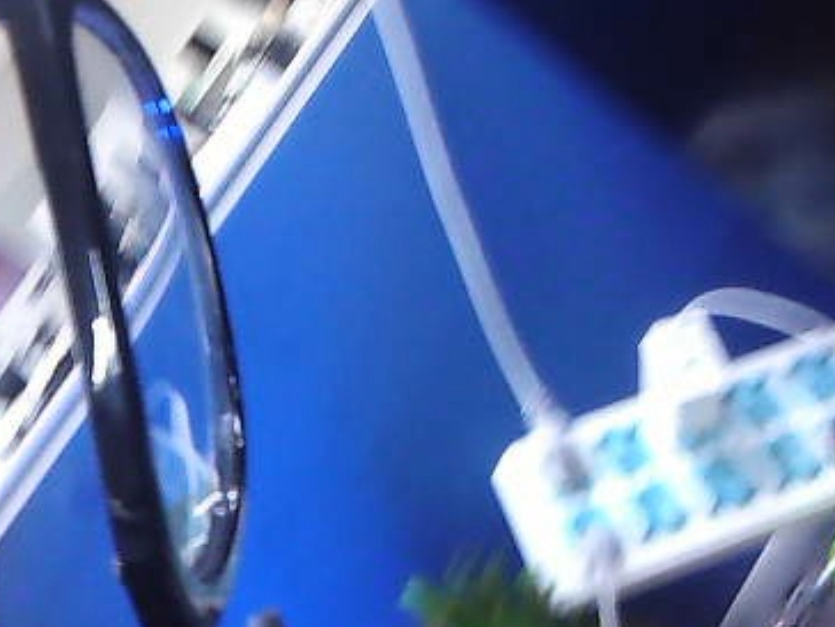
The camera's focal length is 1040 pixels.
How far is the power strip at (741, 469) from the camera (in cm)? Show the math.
Real span: about 10.3 cm
Edges: (706, 373), (765, 535)
Span in pixels = sqrt((765 - 706)^2 + (535 - 373)^2) = 172 px
Distance = focal length * real span / span in pixels = 1040 * 10.3 / 172 = 62.3 cm
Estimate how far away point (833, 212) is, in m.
0.418
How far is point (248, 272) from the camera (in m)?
0.646
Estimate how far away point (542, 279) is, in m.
0.689
